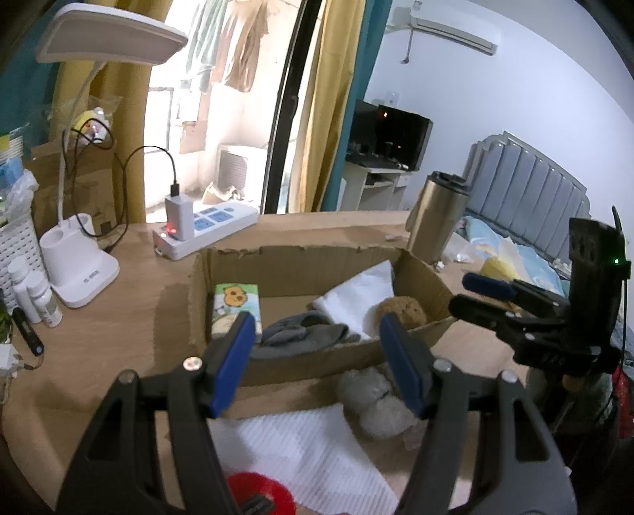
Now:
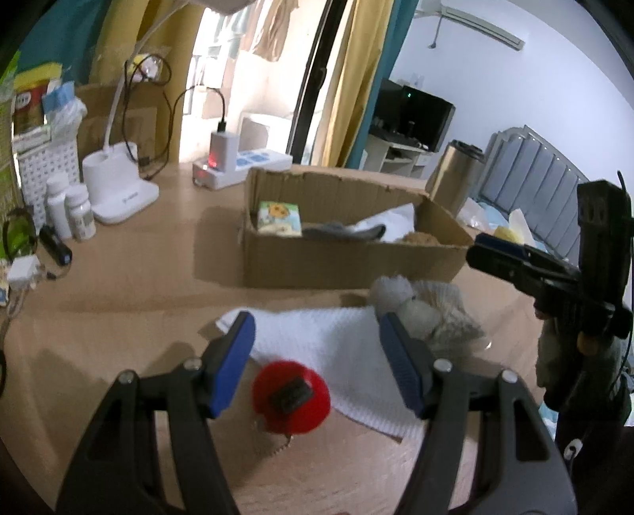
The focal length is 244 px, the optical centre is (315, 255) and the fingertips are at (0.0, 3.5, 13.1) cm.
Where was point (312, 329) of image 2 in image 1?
[274, 437]
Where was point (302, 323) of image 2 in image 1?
[264, 431]
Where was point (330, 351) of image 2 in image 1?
[294, 458]
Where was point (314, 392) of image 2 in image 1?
[277, 504]
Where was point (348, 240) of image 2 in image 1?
[301, 353]
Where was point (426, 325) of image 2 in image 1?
[396, 428]
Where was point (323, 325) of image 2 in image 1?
[286, 431]
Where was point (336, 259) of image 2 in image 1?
[293, 364]
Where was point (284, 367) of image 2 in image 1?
[245, 480]
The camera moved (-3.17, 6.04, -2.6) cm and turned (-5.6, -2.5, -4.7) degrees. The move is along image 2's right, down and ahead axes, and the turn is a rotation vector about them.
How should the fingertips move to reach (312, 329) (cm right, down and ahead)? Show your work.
In image 1: (274, 437)
Lens distortion: too large to triangulate
Depth ≈ 17.8 cm
Right of the camera ≈ -0.2 cm
Down from the camera ≈ 5.6 cm
Offset = (right, down, depth) - fingertips = (-0.2, 5.6, 17.8) - (0.0, 3.5, 13.1) = (-0.2, 2.1, 4.7) cm
If I closed now, would that point be between the fingertips? no
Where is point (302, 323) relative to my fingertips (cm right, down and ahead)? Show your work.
In image 1: (264, 431)
Lens distortion: too large to triangulate
Depth ≈ 18.0 cm
Right of the camera = (x - centre x) × depth / focal length = (302 - 315) × 18.0 / 244 = -1.0 cm
Down from the camera = (y - centre y) × depth / focal length = (323 - 255) × 18.0 / 244 = 5.0 cm
Offset = (right, down, depth) - fingertips = (-1.0, 5.0, 18.0) - (0.0, 3.5, 13.1) = (-1.0, 1.5, 4.9) cm
If I closed now, would that point be between the fingertips? no
